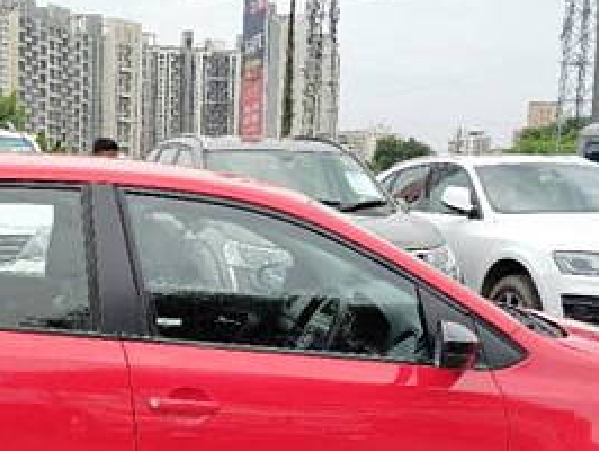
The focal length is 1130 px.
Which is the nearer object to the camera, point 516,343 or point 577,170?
point 516,343

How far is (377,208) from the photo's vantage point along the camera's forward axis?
8185 millimetres

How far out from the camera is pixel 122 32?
472 cm

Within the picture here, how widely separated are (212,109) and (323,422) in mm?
2274

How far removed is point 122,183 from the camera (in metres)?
3.22

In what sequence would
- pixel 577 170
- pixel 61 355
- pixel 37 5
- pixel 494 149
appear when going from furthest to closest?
pixel 577 170
pixel 494 149
pixel 37 5
pixel 61 355

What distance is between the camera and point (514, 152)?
653 cm

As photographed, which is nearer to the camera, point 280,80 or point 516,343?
point 516,343

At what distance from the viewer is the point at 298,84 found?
4.83m

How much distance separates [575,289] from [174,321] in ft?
17.0

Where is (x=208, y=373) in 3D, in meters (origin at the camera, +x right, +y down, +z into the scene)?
(-0.24, 0.40, 3.03)

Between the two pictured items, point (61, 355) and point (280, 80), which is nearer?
point (61, 355)

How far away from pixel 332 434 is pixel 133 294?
667mm

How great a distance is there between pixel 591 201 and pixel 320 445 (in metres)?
6.50

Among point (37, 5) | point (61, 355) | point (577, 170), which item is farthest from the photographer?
point (577, 170)

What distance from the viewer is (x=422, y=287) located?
10.9ft

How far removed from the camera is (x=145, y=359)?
3002 millimetres

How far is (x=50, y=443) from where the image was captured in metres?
2.90

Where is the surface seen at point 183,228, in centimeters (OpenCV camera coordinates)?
(-33, 1, 323)

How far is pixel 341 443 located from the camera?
309 cm

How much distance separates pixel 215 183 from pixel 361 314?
568mm

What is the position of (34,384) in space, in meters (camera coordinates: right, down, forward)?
(-0.69, 0.41, 2.89)

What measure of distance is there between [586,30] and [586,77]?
329mm
